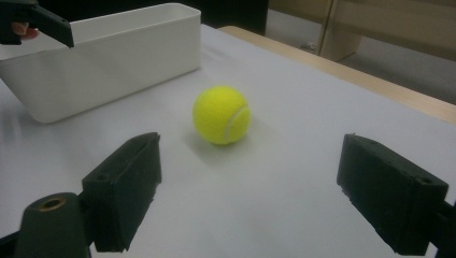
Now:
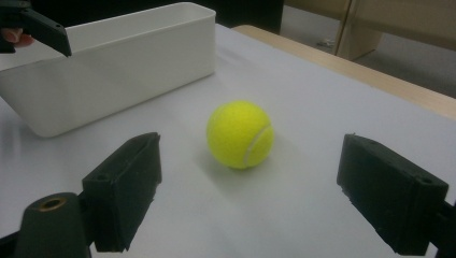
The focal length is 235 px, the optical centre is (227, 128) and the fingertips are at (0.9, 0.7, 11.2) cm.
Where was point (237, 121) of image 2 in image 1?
[219, 101]
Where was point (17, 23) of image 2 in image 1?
[26, 17]
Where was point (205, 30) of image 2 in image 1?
[192, 28]
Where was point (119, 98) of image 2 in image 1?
[114, 89]
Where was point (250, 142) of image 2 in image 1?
[229, 119]
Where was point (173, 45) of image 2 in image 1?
[163, 41]
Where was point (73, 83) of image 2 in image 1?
[73, 72]
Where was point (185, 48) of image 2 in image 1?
[173, 44]
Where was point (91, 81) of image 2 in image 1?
[89, 71]
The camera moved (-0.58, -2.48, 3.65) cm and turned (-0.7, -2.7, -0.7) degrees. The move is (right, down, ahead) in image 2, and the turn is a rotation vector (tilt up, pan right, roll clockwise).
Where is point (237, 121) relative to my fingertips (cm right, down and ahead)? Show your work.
In image 1: (219, 101)
Lens distortion: small
Without the rotation = (219, 101) rotated by (0.7, 2.7, 0.7) degrees = (230, 98)
Parallax in y = 98 - 121 = -23 px
Pixels from centre = 98 - 128 = -30 px
Depth = (focal length · move down - pixels from centre · move ahead) / parallax = (235 · (-2.48) - (-30) · 3.65) / (-23) = (-582.8 - (-109.5)) / (-23) = -473.3 / (-23) = 20.6 cm
Right of the camera = (x - centre x) · depth / focal length = (237 - 227) · 20.6 / 235 = 0.9 cm
Down from the camera = (y - centre y) · depth / focal length = (121 - 128) · 20.6 / 235 = -0.6 cm
From the fingertips = (right, down, depth) - fingertips = (0.9, -0.6, 20.6) - (0.9, 0.7, 11.2) = (0.0, -1.3, 9.4) cm
Would the fingertips close on that exact spot? no
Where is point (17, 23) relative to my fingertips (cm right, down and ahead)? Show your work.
In image 1: (26, 17)
Lens distortion: small
Without the rotation = (26, 17) rotated by (0.7, 2.7, 0.7) degrees = (45, 15)
Parallax in x = 45 - 17 = 28 px
Pixels from centre = 45 - 227 = -182 px
Depth = (focal length · move right - pixels from centre · move ahead) / parallax = (235 · (-0.58) - (-182) · 3.65) / 28 = (-136.3 - (-664.3)) / 28 = 528 / 28 = 18.9 cm
Right of the camera ≈ -17.0 cm
Down from the camera ≈ -8.6 cm
From the fingertips = (right, down, depth) - fingertips = (-17.0, -8.6, 18.9) - (0.9, 0.7, 11.2) = (-17.9, -9.3, 7.7) cm
Would the fingertips close on that exact spot? no
